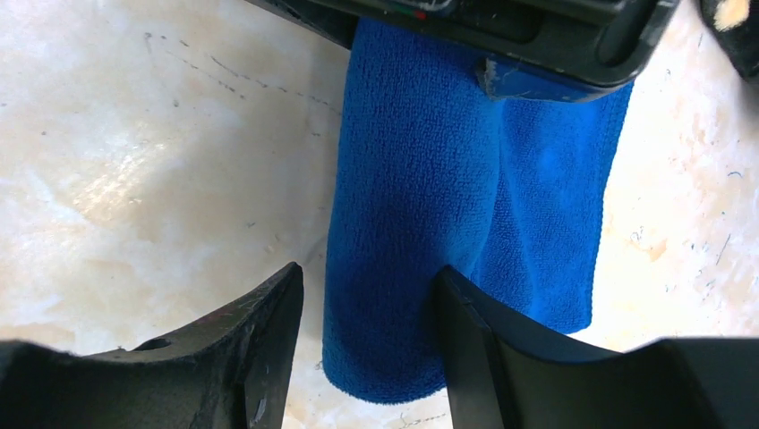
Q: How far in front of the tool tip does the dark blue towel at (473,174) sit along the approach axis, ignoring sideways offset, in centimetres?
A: 1.6 cm
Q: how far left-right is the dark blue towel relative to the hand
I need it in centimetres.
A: 3.6 cm right
